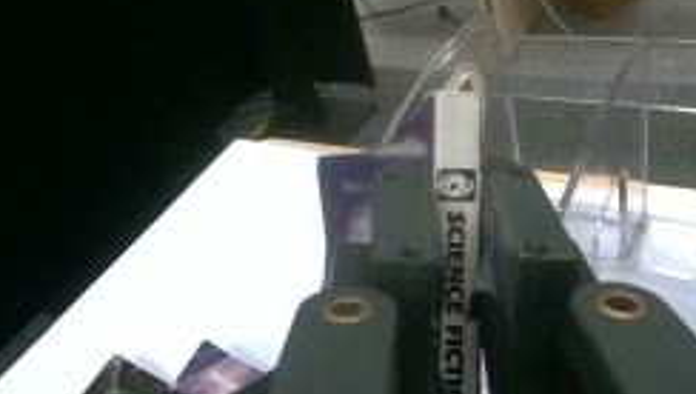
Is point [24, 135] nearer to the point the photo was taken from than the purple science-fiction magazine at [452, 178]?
No

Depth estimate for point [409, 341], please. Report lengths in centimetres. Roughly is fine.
8 centimetres.

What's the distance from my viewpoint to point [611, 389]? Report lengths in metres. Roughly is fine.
Its depth is about 0.06 metres.

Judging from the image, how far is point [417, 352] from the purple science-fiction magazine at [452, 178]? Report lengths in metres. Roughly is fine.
roughly 0.03 metres

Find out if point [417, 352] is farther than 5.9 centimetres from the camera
Yes

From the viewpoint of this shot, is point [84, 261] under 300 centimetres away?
Yes

